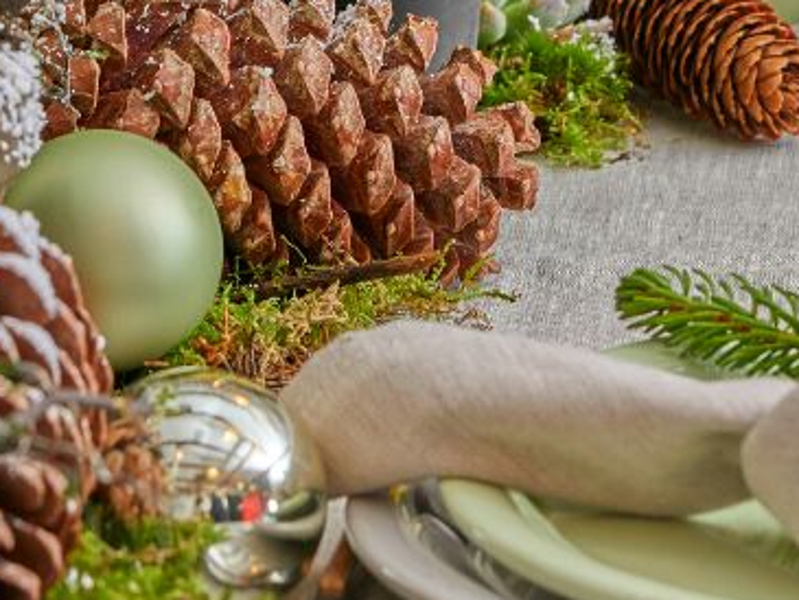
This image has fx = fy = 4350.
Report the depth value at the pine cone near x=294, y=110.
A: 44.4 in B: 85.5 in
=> A
